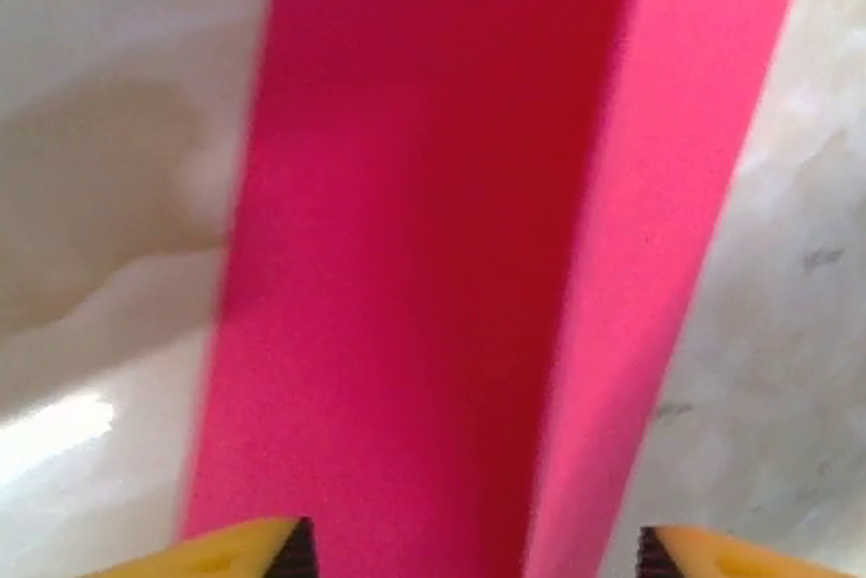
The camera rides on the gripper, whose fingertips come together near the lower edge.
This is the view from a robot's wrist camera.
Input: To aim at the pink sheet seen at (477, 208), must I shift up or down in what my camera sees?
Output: Up, toward the pink sheet seen at (477, 208).
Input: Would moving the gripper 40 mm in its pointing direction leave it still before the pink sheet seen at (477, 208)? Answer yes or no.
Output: Yes.
